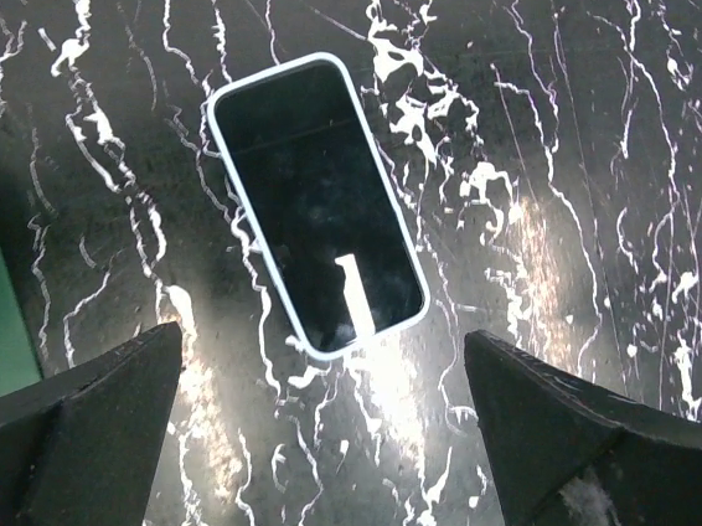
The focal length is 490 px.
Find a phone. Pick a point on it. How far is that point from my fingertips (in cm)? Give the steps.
Where the fingertips would meet: pixel (325, 334), depth ≈ 14.9 cm
Phone: pixel (289, 129), depth ≈ 24.8 cm
Forward = object depth − fingertip depth = 24.8 − 14.9 = 9.9 cm
Right of the fingertips ≈ -2.0 cm
Down from the fingertips ≈ -9.2 cm
Distance = √(forward² + right² + down²) = √(9.9² + (-2.0)² + (-9.2)²) = 13.7 cm
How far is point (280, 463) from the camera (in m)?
0.276
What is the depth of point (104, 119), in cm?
24.5
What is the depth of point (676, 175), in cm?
29.3
